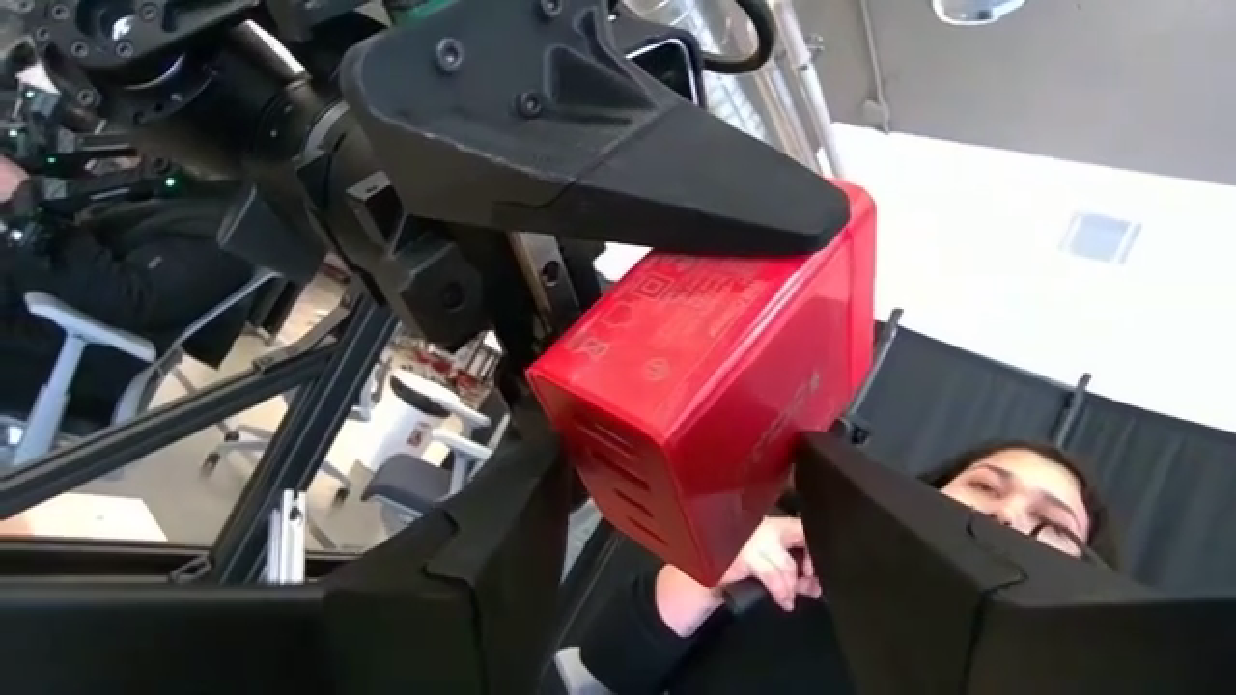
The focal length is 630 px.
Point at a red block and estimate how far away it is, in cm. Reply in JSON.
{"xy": [709, 363], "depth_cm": 8.4}
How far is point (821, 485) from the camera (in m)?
0.089
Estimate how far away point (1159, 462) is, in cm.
133.8
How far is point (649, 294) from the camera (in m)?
0.095
